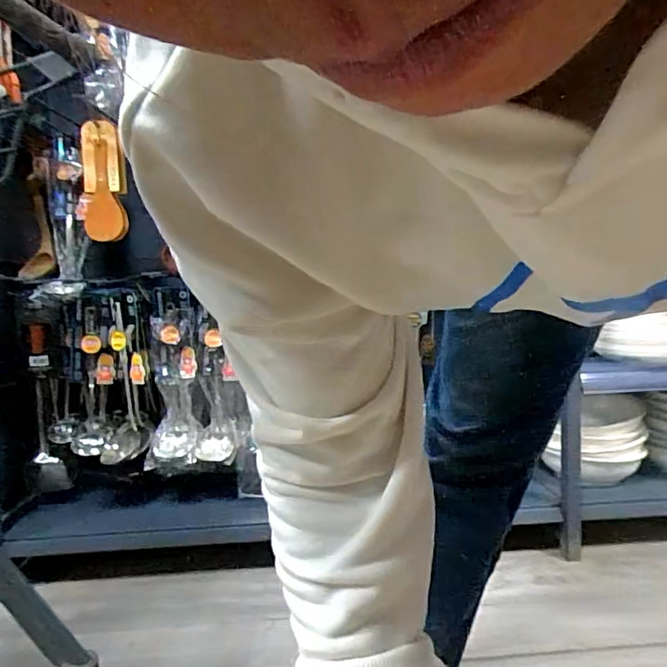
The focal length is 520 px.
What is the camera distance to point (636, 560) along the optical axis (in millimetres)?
1157

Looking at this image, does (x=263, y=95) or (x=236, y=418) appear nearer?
(x=263, y=95)

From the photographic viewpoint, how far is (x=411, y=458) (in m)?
0.320

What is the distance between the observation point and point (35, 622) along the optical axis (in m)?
0.678

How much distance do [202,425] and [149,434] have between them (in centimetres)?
13.1

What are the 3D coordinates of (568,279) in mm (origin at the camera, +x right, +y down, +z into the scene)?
(96, -22, 210)

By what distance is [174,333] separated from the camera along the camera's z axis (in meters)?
1.154

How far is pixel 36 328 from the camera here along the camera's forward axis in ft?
3.744

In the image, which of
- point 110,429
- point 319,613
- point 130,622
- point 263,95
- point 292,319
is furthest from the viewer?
point 110,429

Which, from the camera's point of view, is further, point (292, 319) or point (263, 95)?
point (292, 319)

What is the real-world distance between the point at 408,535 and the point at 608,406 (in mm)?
1144

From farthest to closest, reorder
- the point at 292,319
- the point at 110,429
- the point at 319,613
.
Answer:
the point at 110,429, the point at 319,613, the point at 292,319

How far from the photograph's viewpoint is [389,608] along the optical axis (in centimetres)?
30.2

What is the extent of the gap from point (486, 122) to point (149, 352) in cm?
111.9

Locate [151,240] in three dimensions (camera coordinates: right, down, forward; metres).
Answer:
(-0.413, -0.212, 1.176)

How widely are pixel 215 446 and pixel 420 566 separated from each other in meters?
0.923

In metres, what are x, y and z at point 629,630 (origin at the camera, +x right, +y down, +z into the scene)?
(0.590, 0.593, 1.031)

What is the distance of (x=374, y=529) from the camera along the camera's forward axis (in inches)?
12.04

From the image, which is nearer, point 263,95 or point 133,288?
point 263,95

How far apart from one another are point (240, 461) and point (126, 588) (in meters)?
0.356

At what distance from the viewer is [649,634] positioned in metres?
1.025

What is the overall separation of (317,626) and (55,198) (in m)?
1.149

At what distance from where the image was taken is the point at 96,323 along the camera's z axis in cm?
114.8
